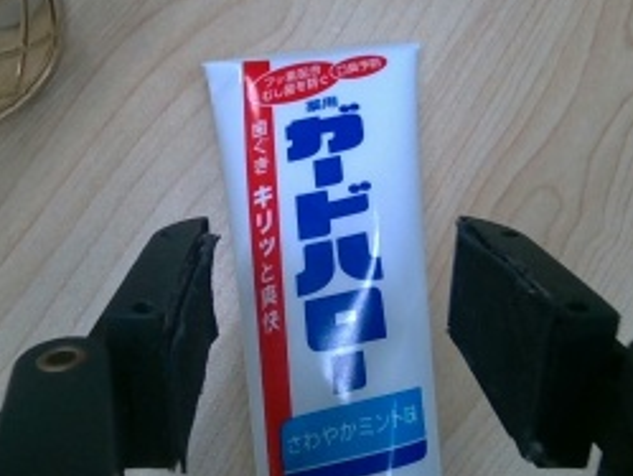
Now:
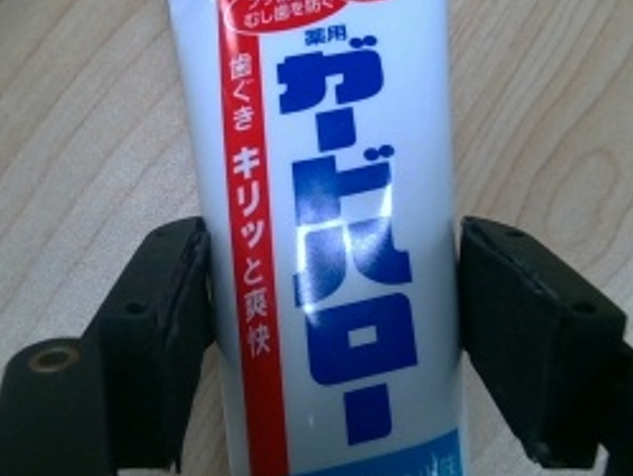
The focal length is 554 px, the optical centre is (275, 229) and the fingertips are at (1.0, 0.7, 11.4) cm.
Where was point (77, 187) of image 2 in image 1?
[140, 219]
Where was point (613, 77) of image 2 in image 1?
[554, 129]
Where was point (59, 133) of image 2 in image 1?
[127, 180]
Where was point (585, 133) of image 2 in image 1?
[534, 173]
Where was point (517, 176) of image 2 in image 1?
[479, 207]
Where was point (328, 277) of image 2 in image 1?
[321, 275]
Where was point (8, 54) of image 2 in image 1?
[91, 123]
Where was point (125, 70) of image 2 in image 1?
[177, 132]
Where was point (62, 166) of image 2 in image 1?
[129, 204]
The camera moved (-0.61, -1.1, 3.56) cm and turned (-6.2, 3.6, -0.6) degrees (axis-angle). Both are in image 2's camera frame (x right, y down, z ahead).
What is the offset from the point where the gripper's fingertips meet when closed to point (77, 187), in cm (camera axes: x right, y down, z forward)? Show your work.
Match in image 1: (140, 219)
Lens distortion: small
Corrected for the turn = (140, 219) rotated by (6.2, -3.6, 0.6) degrees = (102, 156)
Shift in y = 156 − 187 = -31 px
Pixels from centre = 156 − 229 = -73 px
Depth = (focal length × move down − pixels from centre × move ahead) / shift = (554 × (-1.1) − (-73) × 3.56) / (-31) = (-609.4 − (-259.88)) / (-31) = -349.52 / (-31) = 11.3 cm
Right of the camera = (x − centre x) × depth / focal length = (77 − 275) × 11.3 / 554 = -4.0 cm
Down from the camera = (y − centre y) × depth / focal length = (187 − 229) × 11.3 / 554 = -0.9 cm
Offset = (right, down, depth) − fingertips = (-4.0, -0.9, 11.3) − (1.0, 0.7, 11.4) = (-5.0, -1.6, -0.1) cm
Would the fingertips close on that exact spot? no
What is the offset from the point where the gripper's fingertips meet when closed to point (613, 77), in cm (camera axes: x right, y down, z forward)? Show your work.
Match in image 1: (554, 129)
Lens distortion: small
Corrected for the turn = (554, 129) rotated by (6.2, -3.6, 0.6) degrees = (519, 72)
Shift in x = 519 − 613 = -94 px
Pixels from centre = 519 − 275 = 244 px
Depth = (focal length × move right − pixels from centre × move ahead) / shift = (554 × (-0.61) − 244 × 3.56) / (-94) = (-337.94 − 868.64) / (-94) = -1206.58 / (-94) = 12.8 cm
Right of the camera = (x − centre x) × depth / focal length = (613 − 275) × 12.8 / 554 = 7.8 cm
Down from the camera = (y − centre y) × depth / focal length = (77 − 229) × 12.8 / 554 = -3.5 cm
Offset = (right, down, depth) − fingertips = (7.8, -3.5, 12.8) − (1.0, 0.7, 11.4) = (6.8, -4.2, 1.4) cm
Would the fingertips close on that exact spot? no
